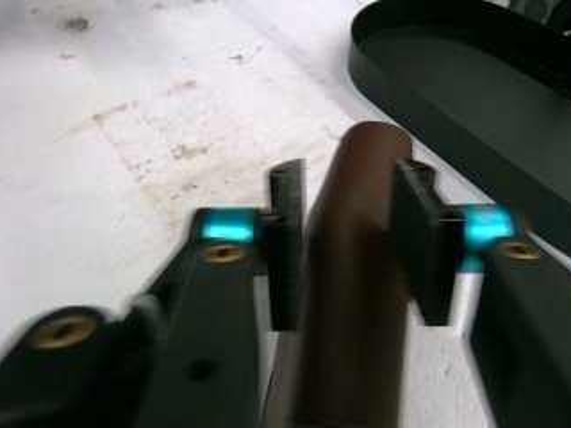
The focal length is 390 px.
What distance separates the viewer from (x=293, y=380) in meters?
0.094

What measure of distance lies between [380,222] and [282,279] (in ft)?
0.166

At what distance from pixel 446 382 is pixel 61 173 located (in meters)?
0.236

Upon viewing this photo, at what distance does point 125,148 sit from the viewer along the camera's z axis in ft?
0.829

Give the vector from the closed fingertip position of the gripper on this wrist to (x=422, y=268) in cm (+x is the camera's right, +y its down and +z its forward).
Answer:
(1.4, 0.6, -2.3)

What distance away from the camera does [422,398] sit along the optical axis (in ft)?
0.502

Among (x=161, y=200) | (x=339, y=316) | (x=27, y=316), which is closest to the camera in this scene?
(x=339, y=316)

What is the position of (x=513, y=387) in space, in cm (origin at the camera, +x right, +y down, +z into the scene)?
(3.8, 2.9, 6.2)

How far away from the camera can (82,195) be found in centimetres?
22.9

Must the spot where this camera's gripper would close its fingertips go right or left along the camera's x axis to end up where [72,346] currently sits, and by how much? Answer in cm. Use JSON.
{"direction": "left", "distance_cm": 4.8}

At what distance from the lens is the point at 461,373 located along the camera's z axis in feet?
0.519

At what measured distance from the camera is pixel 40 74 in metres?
0.309

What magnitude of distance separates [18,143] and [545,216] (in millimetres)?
315

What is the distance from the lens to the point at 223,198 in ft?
0.736

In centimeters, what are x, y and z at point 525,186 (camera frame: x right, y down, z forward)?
(12.7, -1.5, 19.5)

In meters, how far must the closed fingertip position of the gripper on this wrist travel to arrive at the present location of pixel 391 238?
0.016

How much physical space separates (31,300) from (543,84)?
36.9 cm

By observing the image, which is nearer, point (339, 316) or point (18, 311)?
point (339, 316)

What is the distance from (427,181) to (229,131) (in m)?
0.187

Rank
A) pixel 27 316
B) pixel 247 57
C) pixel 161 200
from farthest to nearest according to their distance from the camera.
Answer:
pixel 247 57, pixel 161 200, pixel 27 316

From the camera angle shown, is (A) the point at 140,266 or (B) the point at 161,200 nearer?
(A) the point at 140,266

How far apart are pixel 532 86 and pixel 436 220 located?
287mm

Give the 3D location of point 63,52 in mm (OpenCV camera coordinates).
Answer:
(-179, -131, 328)

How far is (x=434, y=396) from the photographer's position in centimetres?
15.3

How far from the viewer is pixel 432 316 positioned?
0.088 meters

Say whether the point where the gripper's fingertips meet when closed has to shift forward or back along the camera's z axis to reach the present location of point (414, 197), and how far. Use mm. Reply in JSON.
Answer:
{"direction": "back", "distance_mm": 19}

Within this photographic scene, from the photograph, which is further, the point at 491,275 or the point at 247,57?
the point at 247,57
